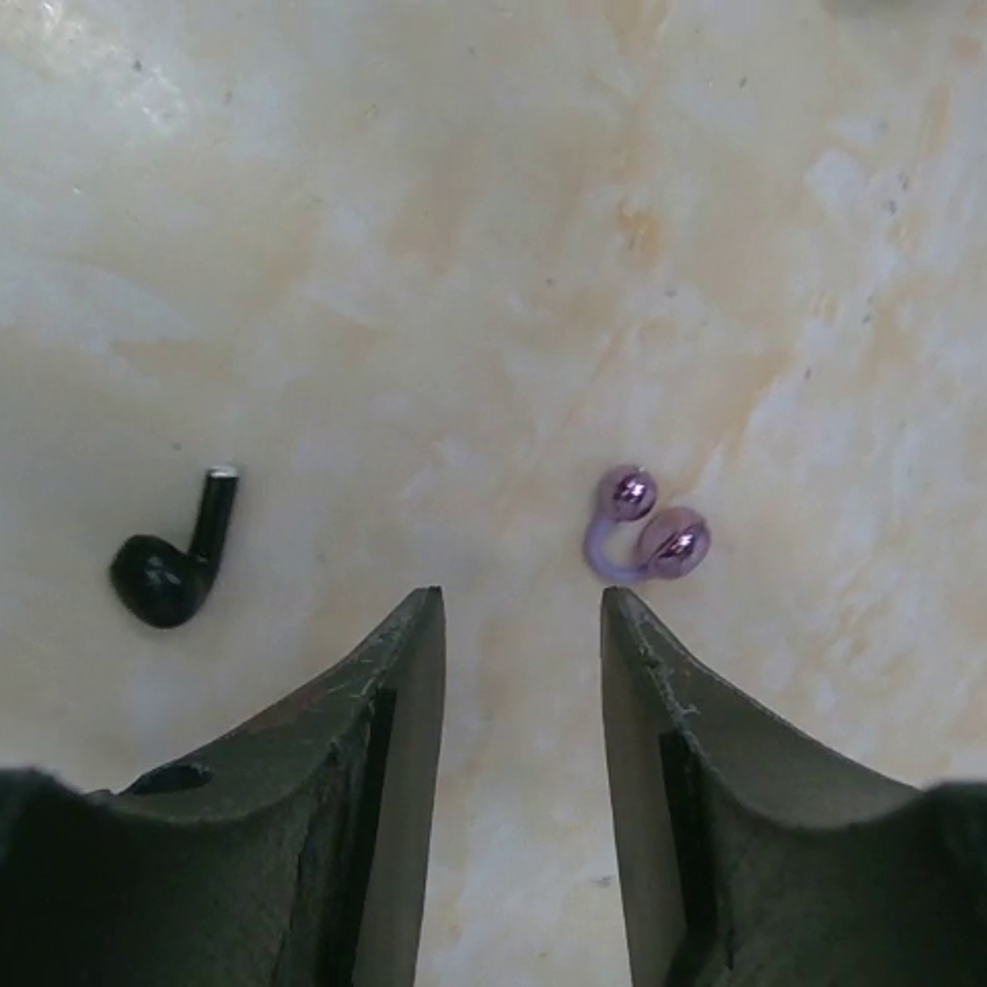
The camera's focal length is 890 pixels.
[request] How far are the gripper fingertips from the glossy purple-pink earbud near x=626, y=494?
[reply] 68 mm.
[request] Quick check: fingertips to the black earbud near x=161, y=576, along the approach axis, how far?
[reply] 13 mm.
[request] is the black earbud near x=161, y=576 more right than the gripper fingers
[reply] No.
